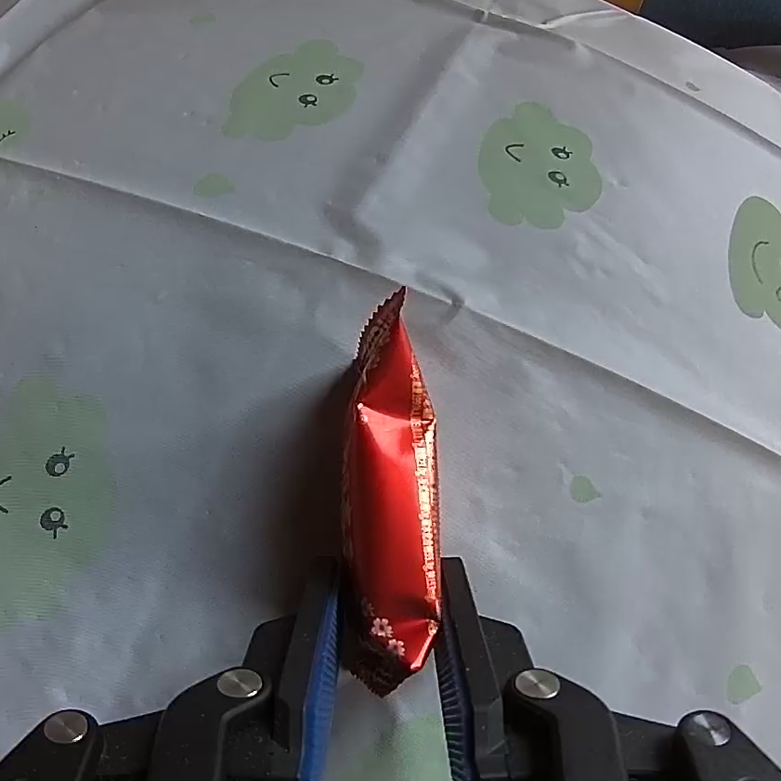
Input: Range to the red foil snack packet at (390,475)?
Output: 0.108 m
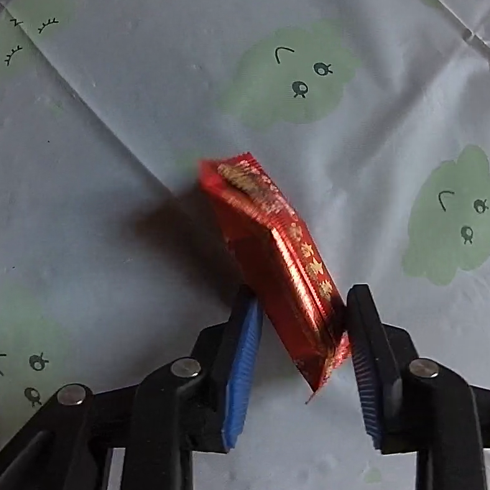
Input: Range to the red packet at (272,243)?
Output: 0.103 m
